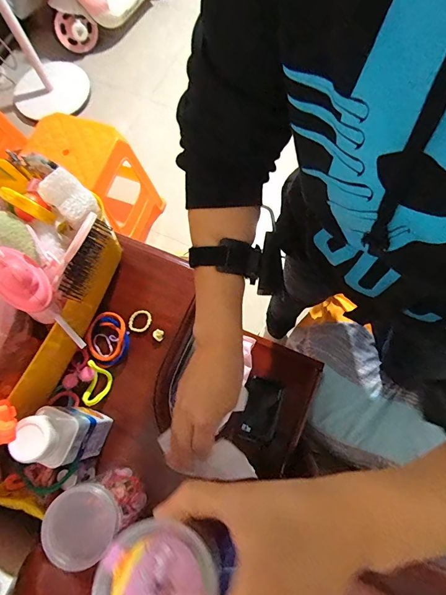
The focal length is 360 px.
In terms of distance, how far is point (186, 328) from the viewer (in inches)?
19.28

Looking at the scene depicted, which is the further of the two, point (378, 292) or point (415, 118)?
point (378, 292)

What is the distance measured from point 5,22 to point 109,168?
1.098 meters

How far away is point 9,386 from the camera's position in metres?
0.402

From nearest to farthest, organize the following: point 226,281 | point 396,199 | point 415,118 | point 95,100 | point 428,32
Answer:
point 428,32 < point 415,118 < point 396,199 < point 226,281 < point 95,100

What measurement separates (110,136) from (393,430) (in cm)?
108.4

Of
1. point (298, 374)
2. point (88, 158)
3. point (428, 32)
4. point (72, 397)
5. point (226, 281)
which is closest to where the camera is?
point (428, 32)

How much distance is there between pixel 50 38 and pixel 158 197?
90.9 centimetres

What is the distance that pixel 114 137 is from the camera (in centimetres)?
107.4

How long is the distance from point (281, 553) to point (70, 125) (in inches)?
47.83

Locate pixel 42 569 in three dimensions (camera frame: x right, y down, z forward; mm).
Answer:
(-153, 230, 303)

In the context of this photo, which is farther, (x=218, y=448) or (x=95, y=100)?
(x=95, y=100)

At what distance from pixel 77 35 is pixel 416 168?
6.306 ft

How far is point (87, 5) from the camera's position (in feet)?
5.076

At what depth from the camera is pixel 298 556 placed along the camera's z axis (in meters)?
0.188

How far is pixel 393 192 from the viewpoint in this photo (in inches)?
8.44

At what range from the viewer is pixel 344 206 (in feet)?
0.856

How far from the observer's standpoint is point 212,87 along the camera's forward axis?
32.2 cm

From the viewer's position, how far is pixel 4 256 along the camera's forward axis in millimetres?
307

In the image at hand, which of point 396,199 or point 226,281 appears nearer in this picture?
point 396,199

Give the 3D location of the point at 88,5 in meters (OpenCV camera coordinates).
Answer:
(-0.581, -1.262, 1.547)

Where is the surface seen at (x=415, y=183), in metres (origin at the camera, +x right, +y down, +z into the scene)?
(0.111, -0.065, 0.205)

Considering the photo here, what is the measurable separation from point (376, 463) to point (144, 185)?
3.550ft
